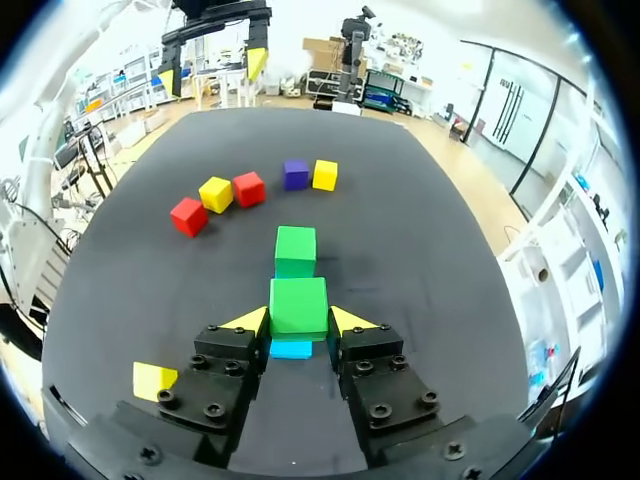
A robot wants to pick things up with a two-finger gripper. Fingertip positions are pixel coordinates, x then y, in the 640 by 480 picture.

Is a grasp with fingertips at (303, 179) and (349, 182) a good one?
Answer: No

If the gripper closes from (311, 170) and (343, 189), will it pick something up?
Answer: Yes

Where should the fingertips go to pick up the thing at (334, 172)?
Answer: [[309, 172], [341, 187]]

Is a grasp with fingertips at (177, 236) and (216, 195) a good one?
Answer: No

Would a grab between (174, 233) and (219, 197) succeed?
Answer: No

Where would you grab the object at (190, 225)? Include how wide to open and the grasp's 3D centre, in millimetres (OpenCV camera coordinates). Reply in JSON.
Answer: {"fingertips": [[166, 226], [204, 234]], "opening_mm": 57, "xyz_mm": [-141, -3, 218]}

